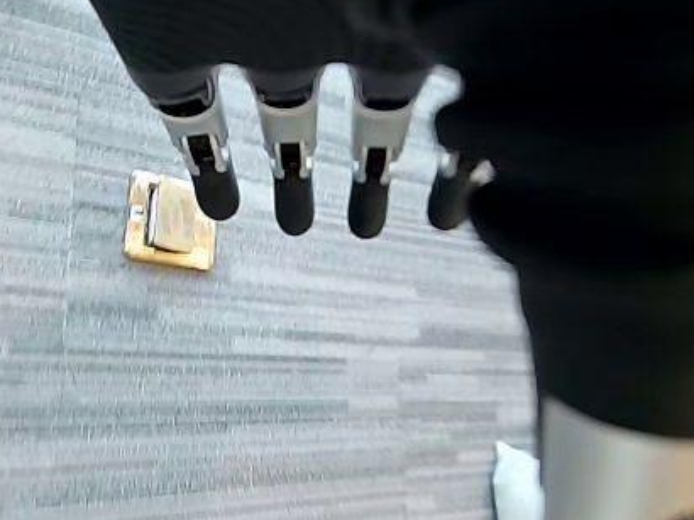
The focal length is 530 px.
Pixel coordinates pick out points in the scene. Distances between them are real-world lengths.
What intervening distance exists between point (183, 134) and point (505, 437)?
82.4cm

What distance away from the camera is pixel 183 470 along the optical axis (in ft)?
1.974

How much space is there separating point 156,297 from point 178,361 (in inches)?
3.14

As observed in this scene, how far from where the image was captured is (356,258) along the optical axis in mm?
782

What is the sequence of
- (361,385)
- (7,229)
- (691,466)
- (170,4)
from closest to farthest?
(691,466) → (170,4) → (7,229) → (361,385)

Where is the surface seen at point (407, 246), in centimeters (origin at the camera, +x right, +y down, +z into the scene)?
(9.5, -2.0, 83.1)

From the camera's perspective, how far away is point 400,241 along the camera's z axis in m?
0.828

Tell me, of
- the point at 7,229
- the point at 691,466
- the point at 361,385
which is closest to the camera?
the point at 691,466

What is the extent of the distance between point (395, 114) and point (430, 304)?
0.711 meters

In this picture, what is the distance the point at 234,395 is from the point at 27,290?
24.7 centimetres

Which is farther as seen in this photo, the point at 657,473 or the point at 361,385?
the point at 361,385

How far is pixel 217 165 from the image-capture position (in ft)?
0.559

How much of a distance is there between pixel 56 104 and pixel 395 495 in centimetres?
64.5

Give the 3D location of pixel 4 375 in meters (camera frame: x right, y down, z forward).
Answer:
(-0.344, 0.118, 0.547)

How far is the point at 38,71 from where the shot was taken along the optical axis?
63.6 cm

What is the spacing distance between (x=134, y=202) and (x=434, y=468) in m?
0.546

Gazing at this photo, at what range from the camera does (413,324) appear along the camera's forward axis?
80.5cm

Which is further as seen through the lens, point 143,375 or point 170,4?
point 143,375

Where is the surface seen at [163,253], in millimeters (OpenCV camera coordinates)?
(-216, -6, 647)

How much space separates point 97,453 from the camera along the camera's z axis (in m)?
0.567

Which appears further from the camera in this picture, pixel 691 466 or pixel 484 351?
pixel 484 351

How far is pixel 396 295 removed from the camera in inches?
31.55

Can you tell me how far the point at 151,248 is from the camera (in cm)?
64.1
